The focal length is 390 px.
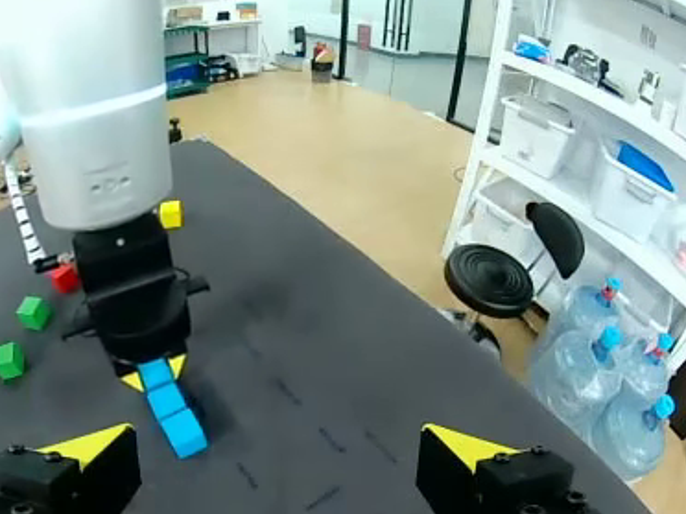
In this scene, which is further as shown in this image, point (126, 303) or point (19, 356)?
point (19, 356)

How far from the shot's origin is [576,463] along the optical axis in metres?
0.327

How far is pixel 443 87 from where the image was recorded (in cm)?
322.8

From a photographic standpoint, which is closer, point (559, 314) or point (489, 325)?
point (559, 314)

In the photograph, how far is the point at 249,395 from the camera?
0.362 meters

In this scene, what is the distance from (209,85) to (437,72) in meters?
2.299

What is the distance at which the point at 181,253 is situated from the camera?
0.520 metres

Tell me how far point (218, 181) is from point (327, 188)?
150.4cm

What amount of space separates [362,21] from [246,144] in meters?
2.052

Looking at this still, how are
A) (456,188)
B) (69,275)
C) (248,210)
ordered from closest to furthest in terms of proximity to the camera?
(69,275)
(248,210)
(456,188)

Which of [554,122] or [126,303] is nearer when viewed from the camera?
[126,303]

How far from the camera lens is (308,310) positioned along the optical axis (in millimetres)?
461

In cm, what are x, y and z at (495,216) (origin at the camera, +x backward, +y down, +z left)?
(-146.9, -16.9, -60.7)

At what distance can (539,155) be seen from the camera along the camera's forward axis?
1.264 meters

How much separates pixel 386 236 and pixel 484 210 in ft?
1.717

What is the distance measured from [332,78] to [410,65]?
3.341ft

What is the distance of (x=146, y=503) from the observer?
0.255 metres

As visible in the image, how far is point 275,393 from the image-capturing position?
14.48 inches

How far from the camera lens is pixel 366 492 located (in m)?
0.297

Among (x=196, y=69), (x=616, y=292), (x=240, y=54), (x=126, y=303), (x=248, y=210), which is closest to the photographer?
(x=126, y=303)

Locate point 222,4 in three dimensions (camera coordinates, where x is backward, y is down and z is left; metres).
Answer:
(-3.424, -2.777, 1.181)

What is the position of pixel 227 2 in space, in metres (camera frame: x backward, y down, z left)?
(-3.444, -2.807, 1.127)

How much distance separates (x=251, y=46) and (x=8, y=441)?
4.593 m
